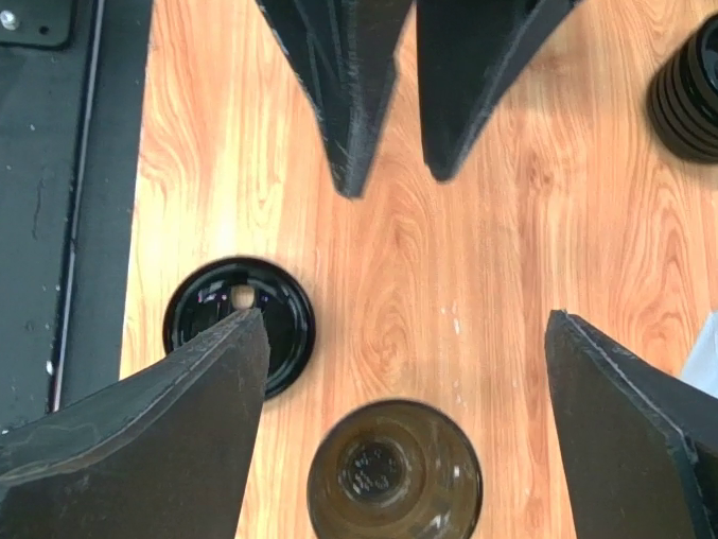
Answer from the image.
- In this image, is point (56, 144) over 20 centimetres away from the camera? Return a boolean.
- true
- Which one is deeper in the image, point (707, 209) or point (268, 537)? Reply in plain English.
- Point (707, 209), it's more distant.
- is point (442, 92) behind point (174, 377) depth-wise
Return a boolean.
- true
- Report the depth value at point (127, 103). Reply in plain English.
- 46.8 centimetres, roughly.
